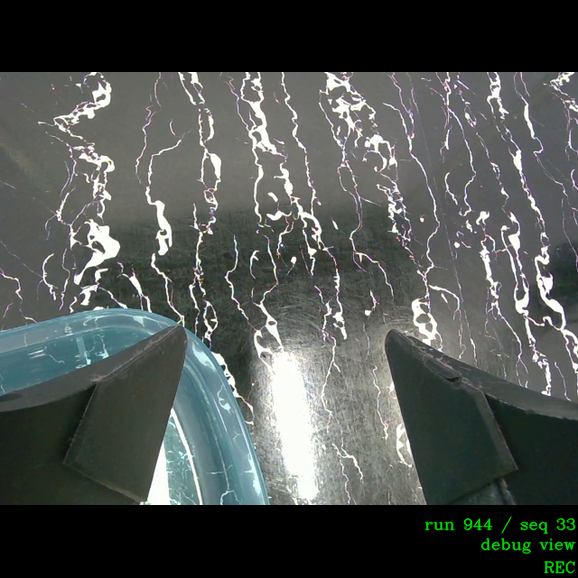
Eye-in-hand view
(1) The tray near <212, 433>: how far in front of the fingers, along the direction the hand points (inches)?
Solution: 0.7
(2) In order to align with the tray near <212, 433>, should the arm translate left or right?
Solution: left
